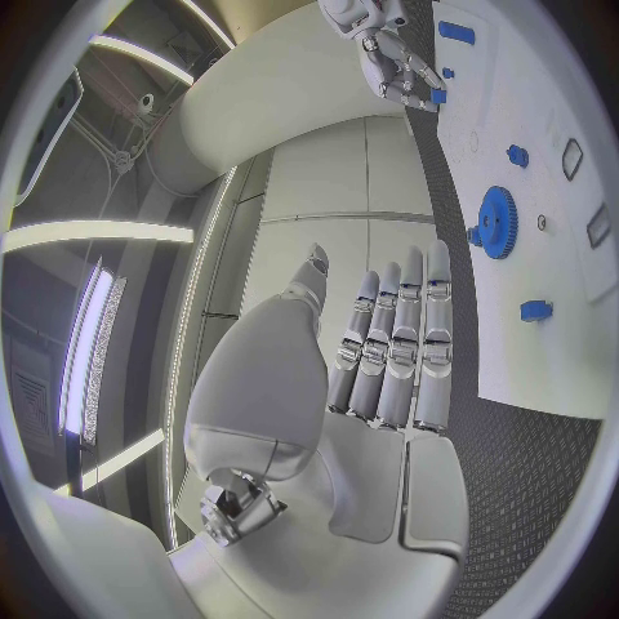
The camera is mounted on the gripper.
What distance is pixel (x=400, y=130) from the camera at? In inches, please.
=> approx. 36.0 inches
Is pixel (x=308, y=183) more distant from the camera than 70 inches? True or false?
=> false
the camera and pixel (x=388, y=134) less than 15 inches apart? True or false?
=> false
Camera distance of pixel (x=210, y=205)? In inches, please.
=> approx. 51.5 inches
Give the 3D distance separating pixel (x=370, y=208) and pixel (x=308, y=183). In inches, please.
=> approx. 17.5 inches
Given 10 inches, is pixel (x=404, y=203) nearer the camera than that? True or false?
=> false
